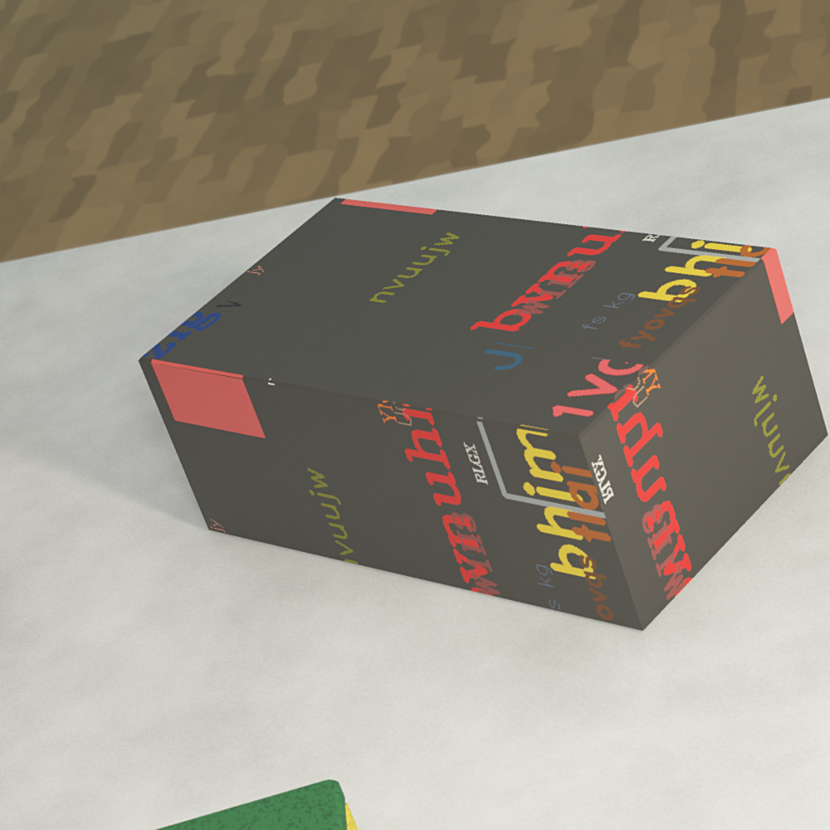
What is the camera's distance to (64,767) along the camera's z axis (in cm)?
79.3

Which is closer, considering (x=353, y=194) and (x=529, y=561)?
(x=529, y=561)

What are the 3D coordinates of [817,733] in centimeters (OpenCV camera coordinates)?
(9.9, 7.8, 70.6)

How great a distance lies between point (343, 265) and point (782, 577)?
17.2 centimetres

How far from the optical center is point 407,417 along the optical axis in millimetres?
774

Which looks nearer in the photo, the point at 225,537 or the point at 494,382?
the point at 494,382

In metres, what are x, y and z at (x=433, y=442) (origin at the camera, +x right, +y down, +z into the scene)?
(0.005, 0.007, 0.774)

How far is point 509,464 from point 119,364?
0.867 feet

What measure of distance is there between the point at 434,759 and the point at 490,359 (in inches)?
4.36

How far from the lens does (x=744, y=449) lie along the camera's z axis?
2.577ft

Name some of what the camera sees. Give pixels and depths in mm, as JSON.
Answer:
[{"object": "box", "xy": [493, 402], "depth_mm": 759}]

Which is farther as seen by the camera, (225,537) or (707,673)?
(225,537)

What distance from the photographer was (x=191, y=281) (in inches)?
40.34

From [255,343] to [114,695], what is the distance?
0.109 meters

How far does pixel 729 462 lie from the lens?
0.781 metres

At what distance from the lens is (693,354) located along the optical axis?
763 mm

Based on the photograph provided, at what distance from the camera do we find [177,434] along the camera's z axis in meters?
0.854

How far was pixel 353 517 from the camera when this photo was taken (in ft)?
2.690
